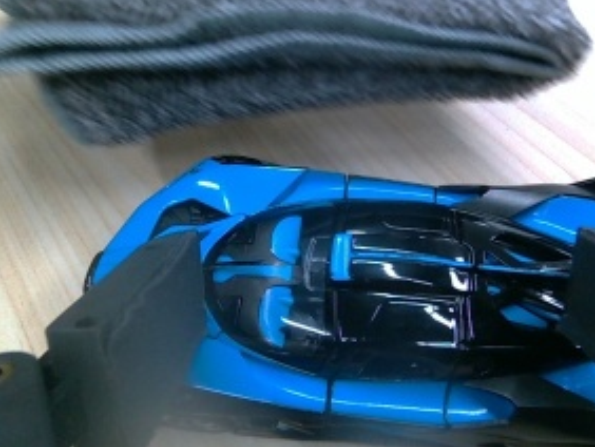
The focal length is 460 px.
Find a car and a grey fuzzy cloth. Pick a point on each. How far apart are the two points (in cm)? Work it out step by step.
Car: pixel (385, 283), depth ≈ 9.7 cm
Grey fuzzy cloth: pixel (159, 53), depth ≈ 11.4 cm
Difference across the image ≈ 7.8 cm
Depth difference = 11.4 - 9.7 = 1.7 cm
Total distance = √(difference across the image² + depth difference²) = √(7.8² + 1.7²) = 8.0 cm
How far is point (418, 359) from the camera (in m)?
0.095
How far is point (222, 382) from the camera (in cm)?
8.9
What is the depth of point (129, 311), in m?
0.064
